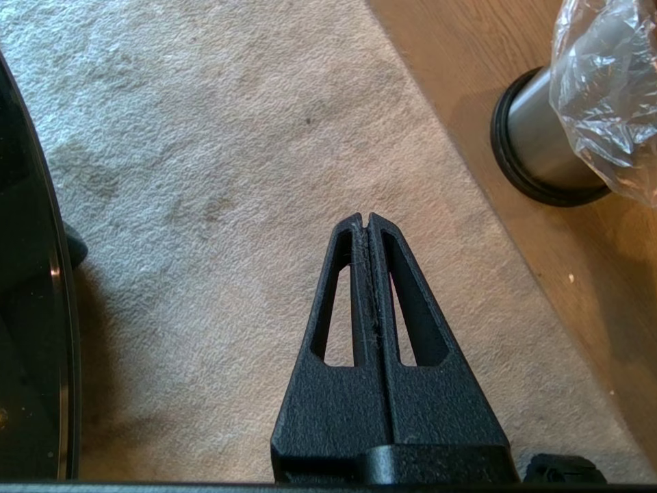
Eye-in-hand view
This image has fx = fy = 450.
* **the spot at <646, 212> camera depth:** 0.714 m
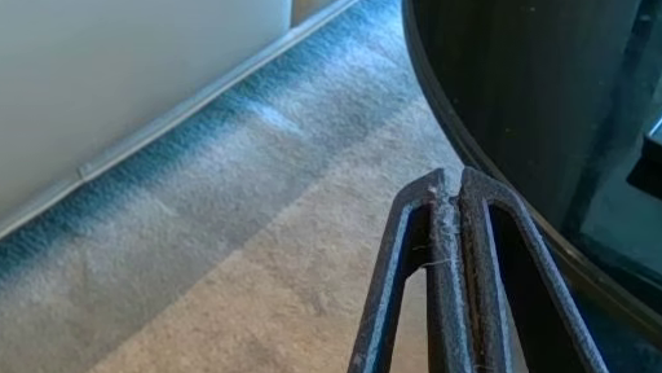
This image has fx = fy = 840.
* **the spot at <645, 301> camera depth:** 0.468 m
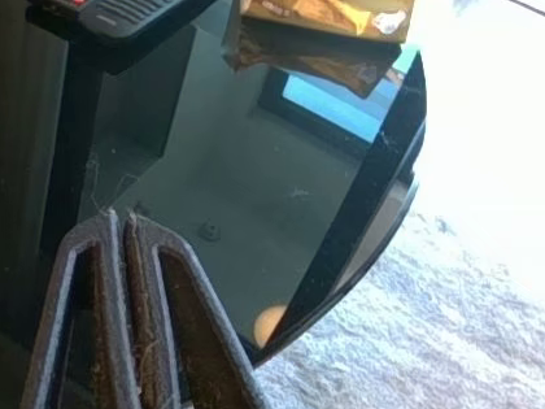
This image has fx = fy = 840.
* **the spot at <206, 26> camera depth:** 0.705 m
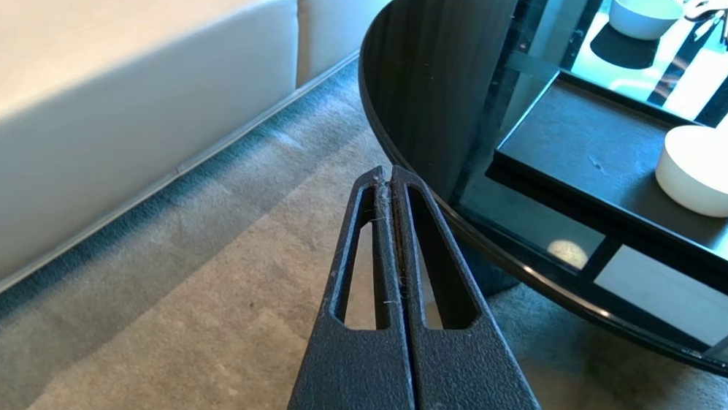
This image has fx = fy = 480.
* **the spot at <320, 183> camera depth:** 1.197 m
